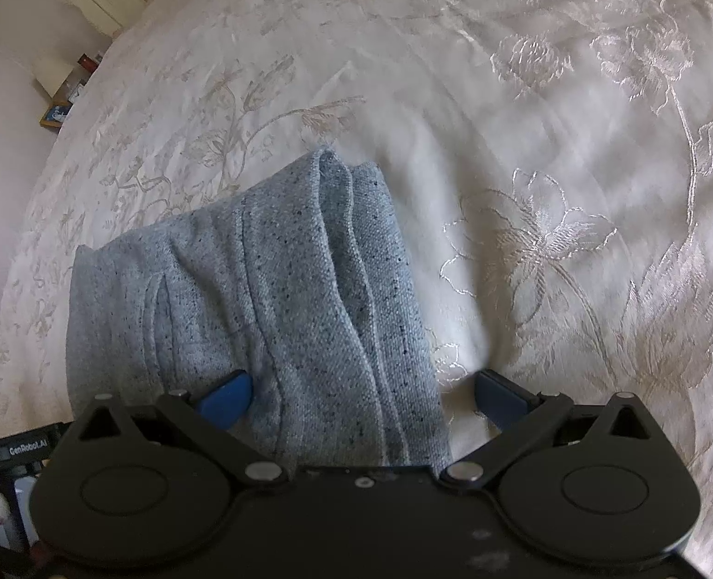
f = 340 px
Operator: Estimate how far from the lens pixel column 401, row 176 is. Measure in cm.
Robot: 15.5 cm
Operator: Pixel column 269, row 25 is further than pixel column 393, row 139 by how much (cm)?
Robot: 11.3 cm
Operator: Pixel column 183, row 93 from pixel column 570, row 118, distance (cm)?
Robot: 36.7 cm
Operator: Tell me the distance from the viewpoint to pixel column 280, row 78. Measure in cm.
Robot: 22.4 cm
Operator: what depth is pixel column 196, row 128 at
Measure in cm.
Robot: 26.4 cm
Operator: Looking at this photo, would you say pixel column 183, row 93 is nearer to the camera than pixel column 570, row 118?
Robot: Nope
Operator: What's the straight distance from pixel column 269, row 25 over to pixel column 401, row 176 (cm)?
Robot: 28.1 cm
